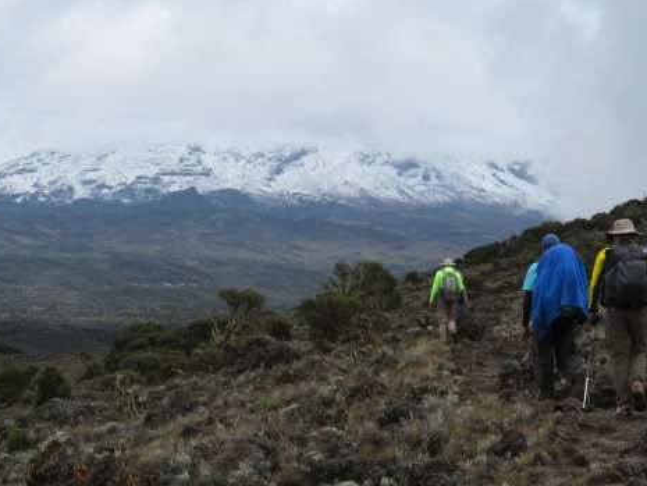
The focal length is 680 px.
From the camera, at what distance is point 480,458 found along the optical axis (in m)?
6.31

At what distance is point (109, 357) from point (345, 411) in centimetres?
3183

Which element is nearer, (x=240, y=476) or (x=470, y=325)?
(x=240, y=476)

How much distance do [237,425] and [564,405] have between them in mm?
5336

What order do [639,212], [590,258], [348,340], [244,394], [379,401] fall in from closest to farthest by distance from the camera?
1. [379,401]
2. [244,394]
3. [348,340]
4. [590,258]
5. [639,212]

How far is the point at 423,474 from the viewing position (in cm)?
603

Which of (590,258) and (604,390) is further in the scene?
(590,258)

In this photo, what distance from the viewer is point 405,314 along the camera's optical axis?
28424mm

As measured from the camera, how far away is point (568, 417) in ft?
24.6

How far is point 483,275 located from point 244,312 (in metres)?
14.4

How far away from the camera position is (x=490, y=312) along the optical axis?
790 inches

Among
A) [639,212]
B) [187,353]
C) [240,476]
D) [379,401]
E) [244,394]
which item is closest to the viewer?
[240,476]

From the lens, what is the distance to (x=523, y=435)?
680 centimetres

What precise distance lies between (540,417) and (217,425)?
5.53 meters

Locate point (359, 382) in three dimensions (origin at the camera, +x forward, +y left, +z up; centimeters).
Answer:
(1121, -60, -233)

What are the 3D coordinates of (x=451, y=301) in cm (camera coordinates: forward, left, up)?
(1429, -270, -125)

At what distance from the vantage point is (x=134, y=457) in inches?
376

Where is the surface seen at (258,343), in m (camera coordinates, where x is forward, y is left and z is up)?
(19.58, 1.89, -2.92)

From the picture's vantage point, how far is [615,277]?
304 inches

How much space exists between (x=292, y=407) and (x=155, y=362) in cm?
2066

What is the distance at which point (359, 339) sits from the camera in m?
21.5

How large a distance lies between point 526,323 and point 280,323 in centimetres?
1978
